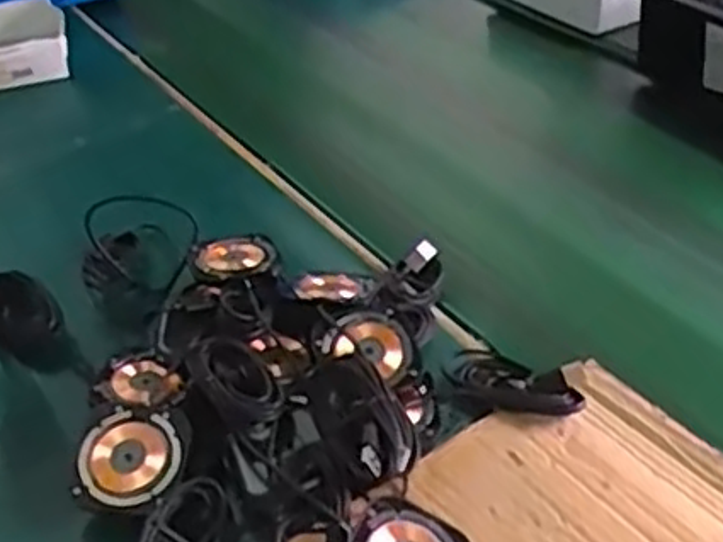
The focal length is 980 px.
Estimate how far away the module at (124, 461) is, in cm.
52.6
